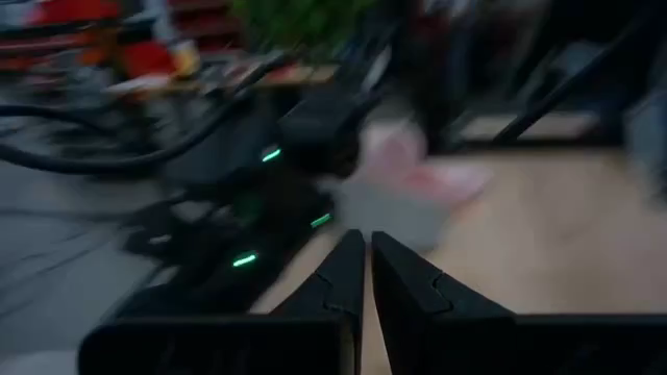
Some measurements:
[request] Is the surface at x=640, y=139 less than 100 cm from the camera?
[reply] yes
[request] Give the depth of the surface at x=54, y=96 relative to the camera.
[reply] The depth is 265.8 cm.
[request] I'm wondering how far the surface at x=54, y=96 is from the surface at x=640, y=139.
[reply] They're about 353.0 cm apart.
